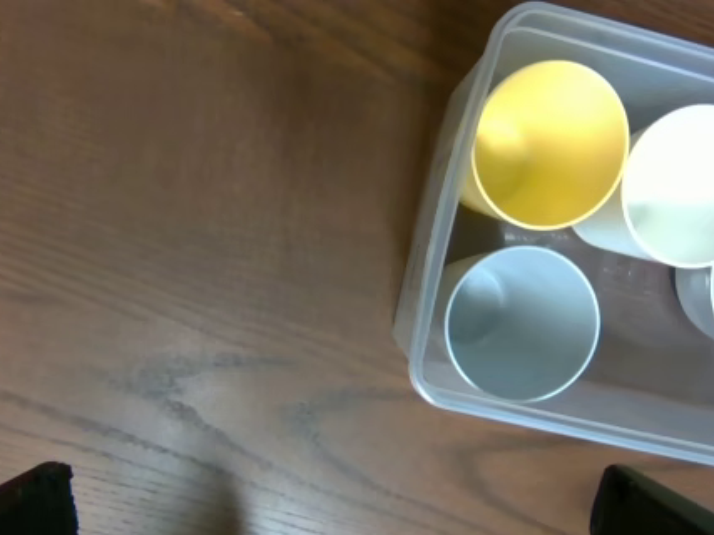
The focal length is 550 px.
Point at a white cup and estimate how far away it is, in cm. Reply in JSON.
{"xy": [517, 316], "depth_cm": 32.5}
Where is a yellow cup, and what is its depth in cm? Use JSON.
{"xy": [550, 134], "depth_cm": 29.6}
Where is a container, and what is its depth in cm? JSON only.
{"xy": [666, 398], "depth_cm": 36.5}
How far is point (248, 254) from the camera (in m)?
0.331
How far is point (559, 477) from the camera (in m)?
0.366
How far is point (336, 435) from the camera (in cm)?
34.9
